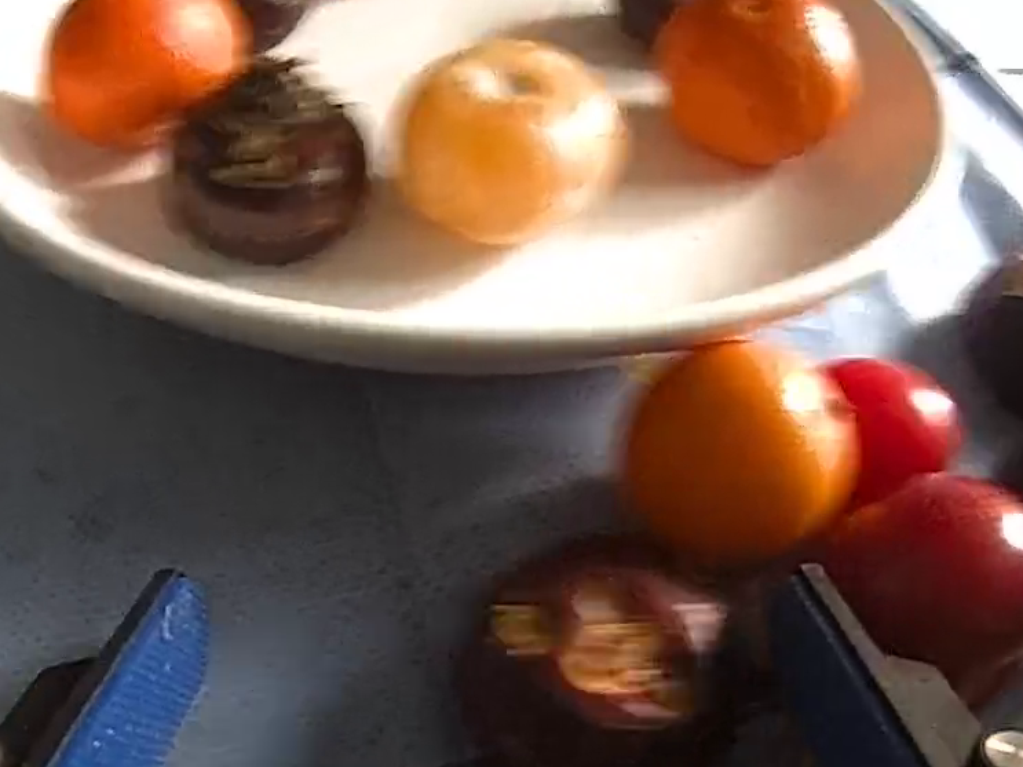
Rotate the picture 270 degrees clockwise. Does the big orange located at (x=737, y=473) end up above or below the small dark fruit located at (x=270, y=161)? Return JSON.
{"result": "above"}

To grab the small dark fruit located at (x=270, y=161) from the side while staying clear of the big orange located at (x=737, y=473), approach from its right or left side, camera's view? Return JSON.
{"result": "left"}

